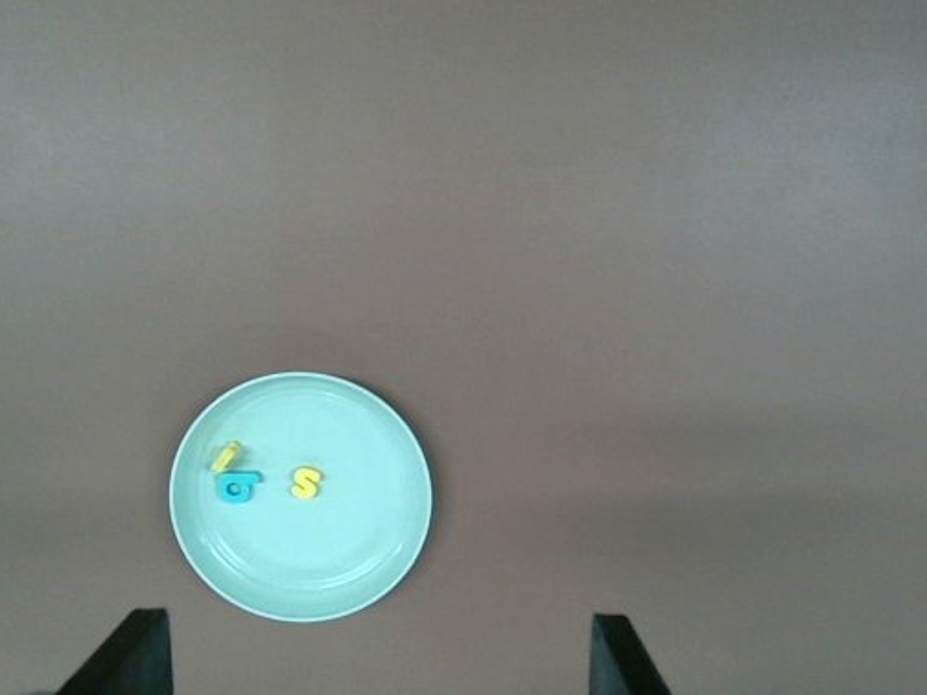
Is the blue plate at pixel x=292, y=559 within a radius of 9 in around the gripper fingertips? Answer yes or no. No.
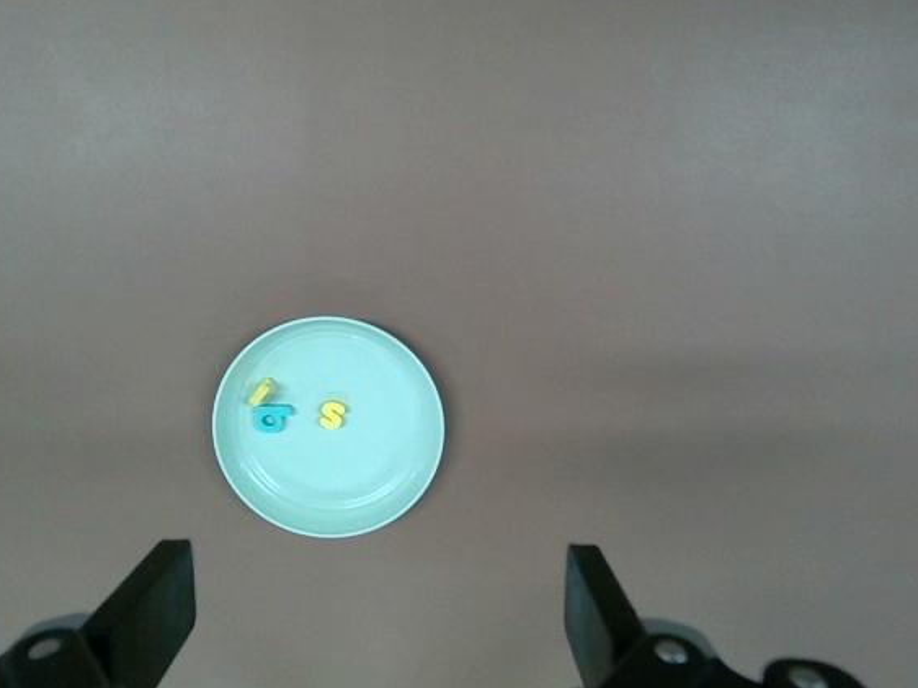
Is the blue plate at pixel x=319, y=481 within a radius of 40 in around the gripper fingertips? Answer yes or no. Yes.
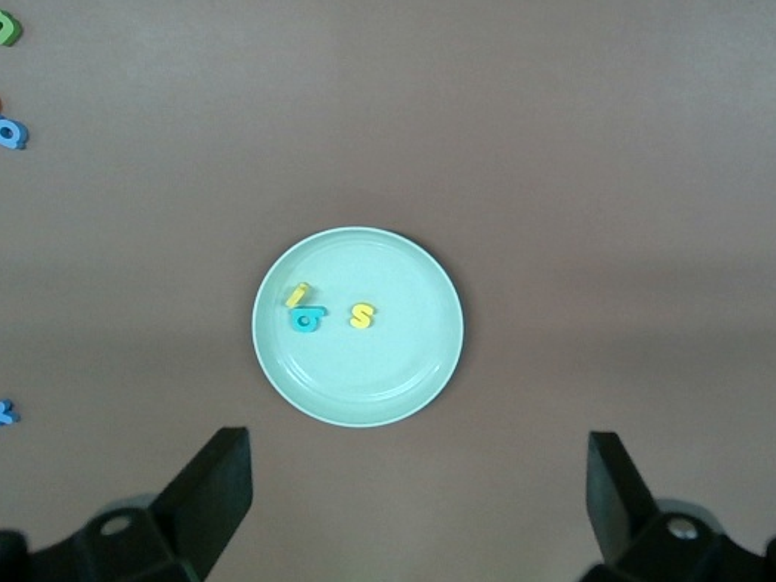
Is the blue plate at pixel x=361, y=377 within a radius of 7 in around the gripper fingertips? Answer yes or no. No.
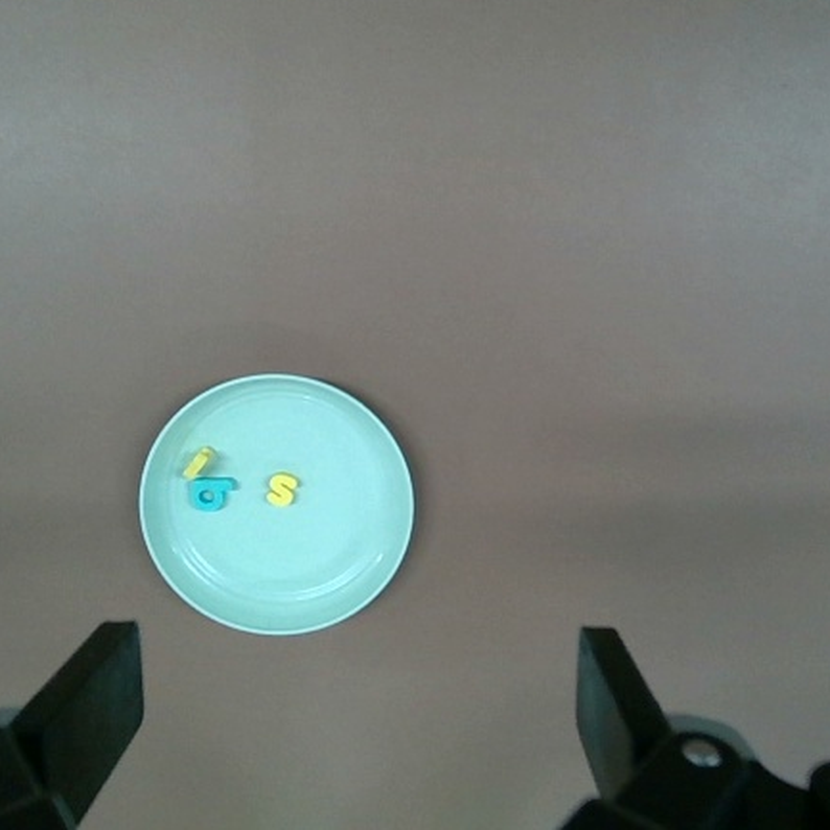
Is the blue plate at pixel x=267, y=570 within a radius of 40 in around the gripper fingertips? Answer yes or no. Yes.
